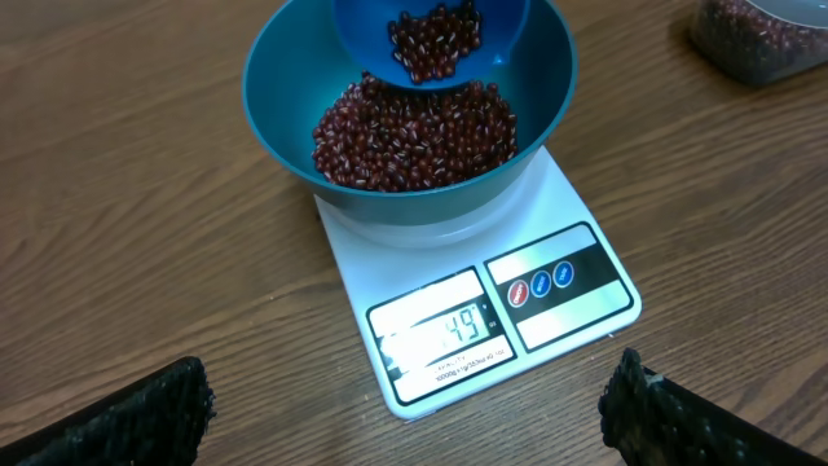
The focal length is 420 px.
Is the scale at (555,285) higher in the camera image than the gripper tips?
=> yes
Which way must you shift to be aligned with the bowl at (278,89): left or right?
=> left
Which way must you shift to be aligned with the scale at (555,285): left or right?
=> right
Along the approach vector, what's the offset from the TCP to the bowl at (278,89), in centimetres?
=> 17.9 centimetres
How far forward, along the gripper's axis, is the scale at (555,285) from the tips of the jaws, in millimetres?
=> 129 millimetres
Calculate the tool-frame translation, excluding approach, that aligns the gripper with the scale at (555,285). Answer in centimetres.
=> right 7.9 centimetres and down 5.8 centimetres
